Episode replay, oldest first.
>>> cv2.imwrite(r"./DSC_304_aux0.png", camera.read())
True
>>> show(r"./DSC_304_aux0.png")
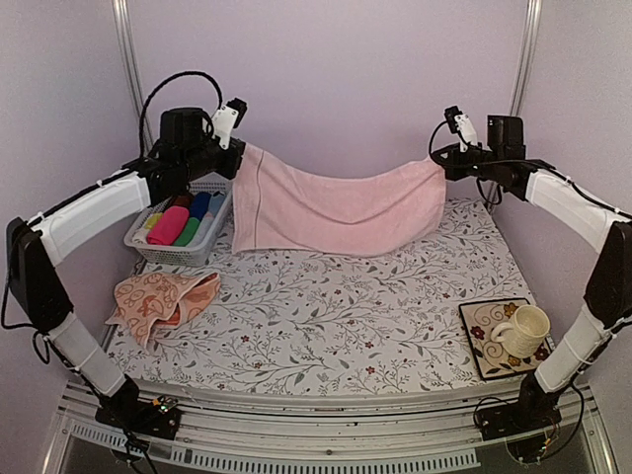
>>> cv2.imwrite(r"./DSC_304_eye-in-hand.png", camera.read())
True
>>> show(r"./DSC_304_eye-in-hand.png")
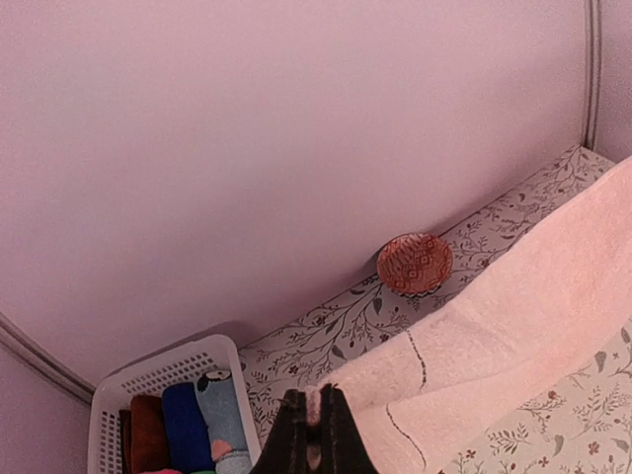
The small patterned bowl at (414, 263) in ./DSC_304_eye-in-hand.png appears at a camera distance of 0.536 meters.
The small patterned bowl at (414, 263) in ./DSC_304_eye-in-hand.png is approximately 0.116 meters in width.
